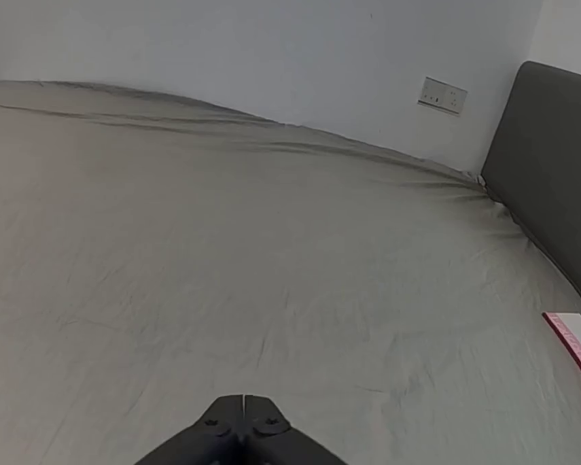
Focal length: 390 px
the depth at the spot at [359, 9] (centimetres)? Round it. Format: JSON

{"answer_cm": 114}

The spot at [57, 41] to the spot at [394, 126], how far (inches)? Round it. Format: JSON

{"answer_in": 51}

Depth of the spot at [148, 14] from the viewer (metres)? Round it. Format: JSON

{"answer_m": 1.12}

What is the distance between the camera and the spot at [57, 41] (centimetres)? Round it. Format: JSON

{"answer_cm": 114}

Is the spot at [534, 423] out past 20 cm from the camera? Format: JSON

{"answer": true}

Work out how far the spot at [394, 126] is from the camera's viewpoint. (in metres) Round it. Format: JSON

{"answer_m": 1.35}

